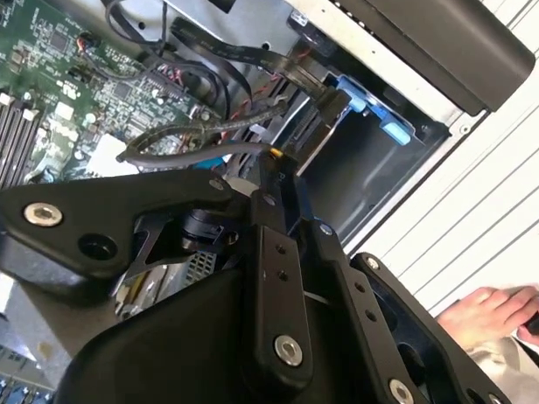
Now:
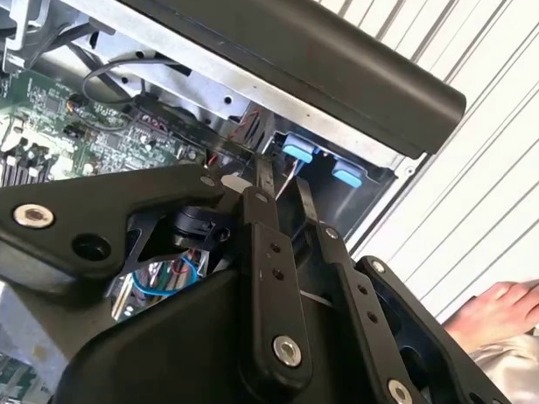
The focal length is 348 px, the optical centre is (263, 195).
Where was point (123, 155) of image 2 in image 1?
[131, 108]
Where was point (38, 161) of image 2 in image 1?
[34, 104]
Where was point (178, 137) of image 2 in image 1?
[193, 95]
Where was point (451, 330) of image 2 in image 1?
hidden
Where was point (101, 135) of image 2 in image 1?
[108, 83]
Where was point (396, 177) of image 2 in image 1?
[450, 135]
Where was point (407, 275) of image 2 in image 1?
[404, 267]
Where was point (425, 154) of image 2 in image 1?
[484, 111]
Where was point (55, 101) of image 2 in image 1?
[62, 38]
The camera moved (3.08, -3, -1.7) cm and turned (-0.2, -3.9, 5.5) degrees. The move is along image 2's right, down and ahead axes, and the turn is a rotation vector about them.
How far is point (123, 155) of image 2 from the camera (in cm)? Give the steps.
Same point in image 1: (131, 108)
Lens distortion: small
Corrected for the turn = (131, 108) rotated by (0.2, 3.9, -5.5) degrees = (150, 120)
Shift in y = 120 − 155 = -35 px
Pixels from centre = 120 − 195 = -75 px
Depth = (focal length × move down − pixels from centre × move ahead) ÷ shift = (348 × (-3) − (-75) × (-1.7)) ÷ (-35) = (-1044 − 127.5) ÷ (-35) = -1171.5 ÷ (-35) = 33.5 cm
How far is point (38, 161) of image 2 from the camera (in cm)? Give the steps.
Same point in image 1: (34, 104)
Lens distortion: small
Corrected for the turn = (34, 104) rotated by (0.2, 3.9, -5.5) degrees = (59, 127)
Shift in y = 127 − 161 = -34 px
Pixels from centre = 127 − 195 = -68 px
Depth = (focal length × move down − pixels from centre × move ahead) ÷ shift = (348 × (-3) − (-68) × (-1.7)) ÷ (-34) = (-1044 − 115.6) ÷ (-34) = -1159.6 ÷ (-34) = 34.1 cm
